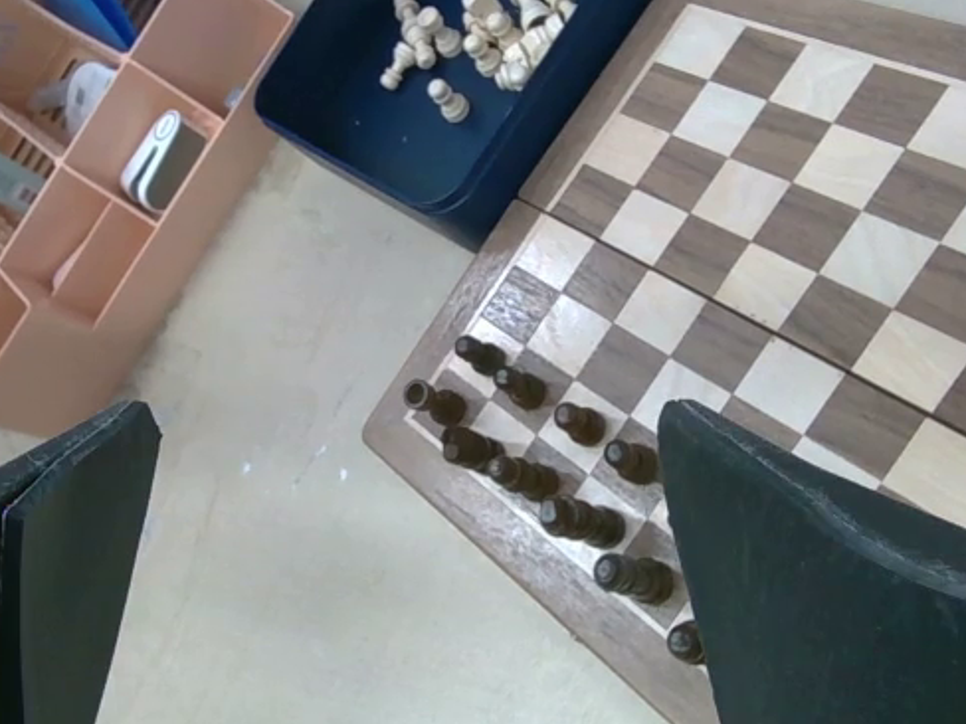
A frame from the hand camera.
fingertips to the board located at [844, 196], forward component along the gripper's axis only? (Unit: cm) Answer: roughly 17.2 cm
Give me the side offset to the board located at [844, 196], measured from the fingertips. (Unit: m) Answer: 0.173 m to the right
